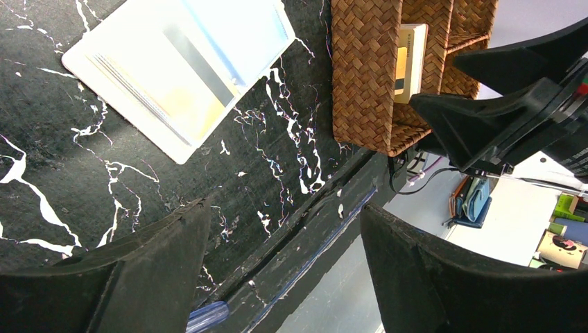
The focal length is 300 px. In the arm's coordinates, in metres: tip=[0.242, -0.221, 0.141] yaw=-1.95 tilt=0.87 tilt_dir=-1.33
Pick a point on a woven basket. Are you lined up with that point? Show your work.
Woven basket: at (378, 125)
Spot straight below the gripper: (174, 145)
Gap right in the picture ≈ 0.189 m
Gap up in the picture ≈ -0.007 m, ignoring height (the point only appears above the landing spot because of the viewpoint)
Picture right, in the arm's axes = (cos(yaw), sin(yaw)) = (cos(-1.95), sin(-1.95)) = (-0.370, -0.929)
Picture up, in the arm's axes = (-sin(yaw), cos(yaw)) = (0.929, -0.370)
Move = gap right × picture right + gap up × picture up = 0.189 × (-0.370, -0.929) + (-0.007) × (0.929, -0.370) = (-0.076, -0.173) m
Goal = tip + move = (0.242, -0.221) + (-0.076, -0.173) = (0.166, -0.394) m
Distance to move = √((-0.076)² + (-0.173)²) = 0.189 m
Lined up (within 0.02 m)? 0.189 ≥ 0.02, so no
